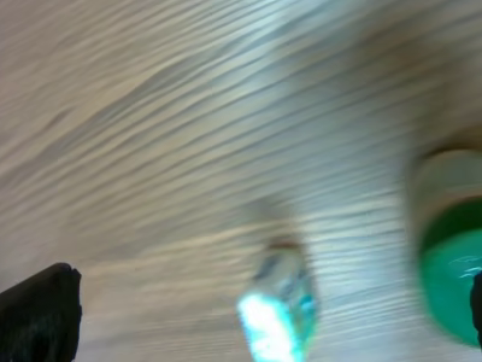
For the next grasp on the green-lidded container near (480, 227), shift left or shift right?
Right!
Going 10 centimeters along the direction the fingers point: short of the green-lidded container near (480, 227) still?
No.
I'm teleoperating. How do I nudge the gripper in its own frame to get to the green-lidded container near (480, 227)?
Right by 7.9 centimeters, then down by 2.6 centimeters, then forward by 5.9 centimeters.
